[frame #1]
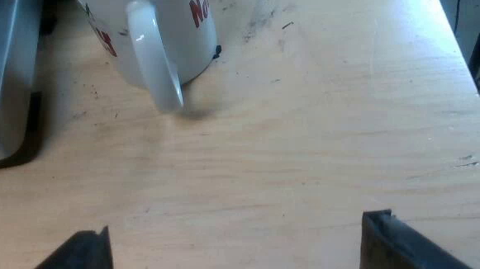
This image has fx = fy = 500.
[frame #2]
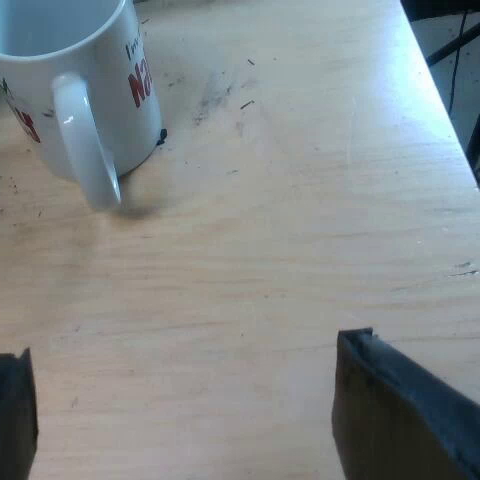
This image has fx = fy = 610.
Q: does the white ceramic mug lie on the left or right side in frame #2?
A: Left.
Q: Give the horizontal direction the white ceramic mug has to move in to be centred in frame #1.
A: Right.
